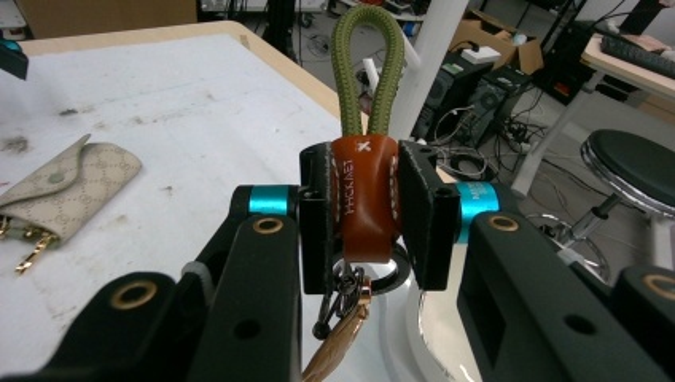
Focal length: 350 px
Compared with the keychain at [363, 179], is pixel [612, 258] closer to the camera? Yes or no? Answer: No.
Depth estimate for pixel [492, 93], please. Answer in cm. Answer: 157.5
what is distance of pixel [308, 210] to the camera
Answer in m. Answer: 0.086
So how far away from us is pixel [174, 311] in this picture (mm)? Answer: 56
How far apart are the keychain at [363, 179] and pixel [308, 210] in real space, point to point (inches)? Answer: 0.9
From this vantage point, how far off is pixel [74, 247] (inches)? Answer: 11.0
